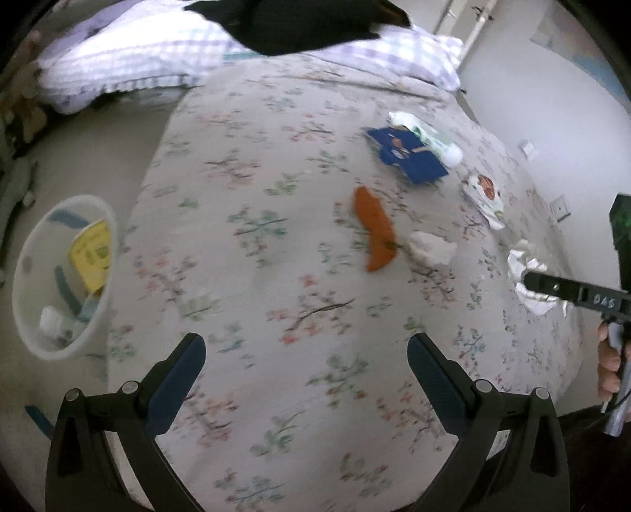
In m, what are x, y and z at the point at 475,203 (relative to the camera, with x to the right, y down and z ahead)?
(0.208, -0.079, 0.245)

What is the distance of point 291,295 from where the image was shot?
0.544 feet

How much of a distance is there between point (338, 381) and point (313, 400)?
0.83 inches

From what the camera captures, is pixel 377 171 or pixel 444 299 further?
pixel 377 171

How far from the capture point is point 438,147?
0.832ft

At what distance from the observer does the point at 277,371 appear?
0.144 meters

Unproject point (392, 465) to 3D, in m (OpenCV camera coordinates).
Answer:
(0.061, 0.148, 0.126)

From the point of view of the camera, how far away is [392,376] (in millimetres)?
156

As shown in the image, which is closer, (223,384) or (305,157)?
(223,384)

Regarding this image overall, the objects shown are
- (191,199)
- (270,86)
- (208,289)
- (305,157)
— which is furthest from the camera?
(270,86)

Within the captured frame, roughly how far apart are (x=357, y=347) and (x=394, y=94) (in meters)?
0.372

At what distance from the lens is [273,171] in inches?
8.14

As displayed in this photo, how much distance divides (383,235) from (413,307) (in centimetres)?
6.2

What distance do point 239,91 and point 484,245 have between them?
1.212 ft

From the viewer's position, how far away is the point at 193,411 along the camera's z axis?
0.122 meters

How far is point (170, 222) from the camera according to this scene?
17.3 cm

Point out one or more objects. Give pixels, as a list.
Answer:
- bin (28, 252)

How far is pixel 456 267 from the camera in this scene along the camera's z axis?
0.207 meters
